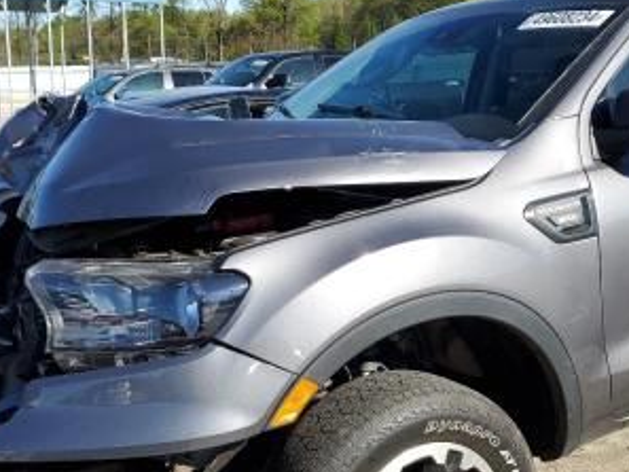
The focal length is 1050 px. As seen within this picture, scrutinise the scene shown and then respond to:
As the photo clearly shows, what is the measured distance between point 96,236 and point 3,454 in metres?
0.60

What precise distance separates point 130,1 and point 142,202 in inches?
1319

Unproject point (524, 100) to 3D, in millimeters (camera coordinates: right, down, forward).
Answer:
(652, -424, 3223)

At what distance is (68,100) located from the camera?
16.8 ft

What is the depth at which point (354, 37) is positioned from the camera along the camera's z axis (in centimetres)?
6082

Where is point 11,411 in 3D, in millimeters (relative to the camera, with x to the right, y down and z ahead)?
(-703, 414, 2557)

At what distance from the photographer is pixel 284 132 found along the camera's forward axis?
9.22 feet

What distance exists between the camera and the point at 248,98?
7.46 meters

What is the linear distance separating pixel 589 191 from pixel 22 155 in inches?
110

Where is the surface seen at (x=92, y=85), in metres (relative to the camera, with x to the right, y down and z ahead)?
(-3.75, -2.56, 18.65)

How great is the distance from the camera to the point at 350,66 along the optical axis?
4.16 meters

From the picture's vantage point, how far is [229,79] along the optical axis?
16.6 meters

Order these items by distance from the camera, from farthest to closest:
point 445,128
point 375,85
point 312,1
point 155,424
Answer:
1. point 312,1
2. point 375,85
3. point 445,128
4. point 155,424

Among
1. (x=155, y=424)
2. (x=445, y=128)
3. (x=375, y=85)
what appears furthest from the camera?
(x=375, y=85)

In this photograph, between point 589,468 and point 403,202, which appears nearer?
point 403,202

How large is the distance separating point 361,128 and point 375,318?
2.07 feet

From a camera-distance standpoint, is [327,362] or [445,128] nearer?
[327,362]

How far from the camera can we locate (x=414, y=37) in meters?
4.05

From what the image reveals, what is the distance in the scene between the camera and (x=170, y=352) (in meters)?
2.49

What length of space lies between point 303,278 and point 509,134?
2.92ft

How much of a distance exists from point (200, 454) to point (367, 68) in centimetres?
193

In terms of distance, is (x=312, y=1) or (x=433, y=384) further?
(x=312, y=1)

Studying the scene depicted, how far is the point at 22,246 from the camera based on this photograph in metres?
3.64
